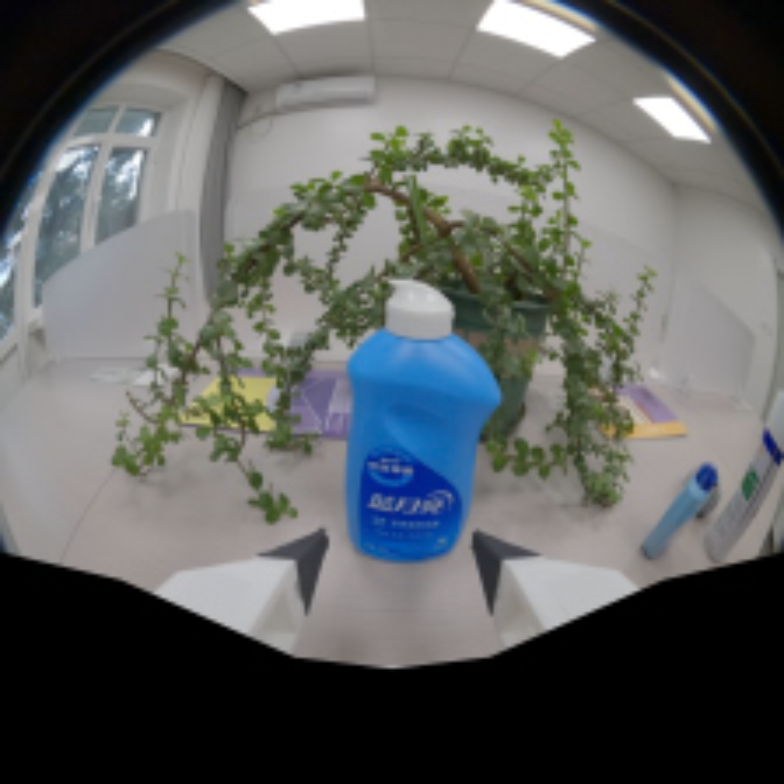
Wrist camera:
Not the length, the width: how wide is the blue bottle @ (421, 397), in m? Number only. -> 0.069
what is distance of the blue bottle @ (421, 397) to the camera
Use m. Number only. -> 0.140
